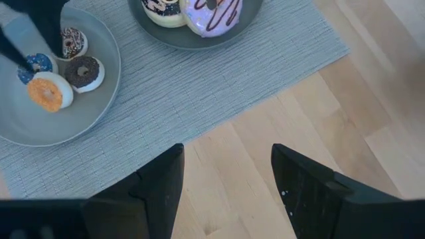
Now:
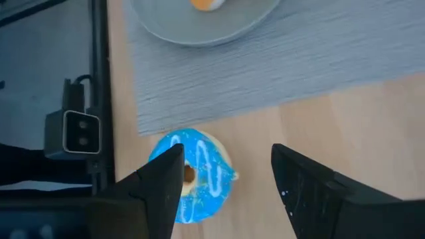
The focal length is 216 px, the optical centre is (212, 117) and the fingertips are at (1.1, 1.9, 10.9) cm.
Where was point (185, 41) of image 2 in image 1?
[57, 141]
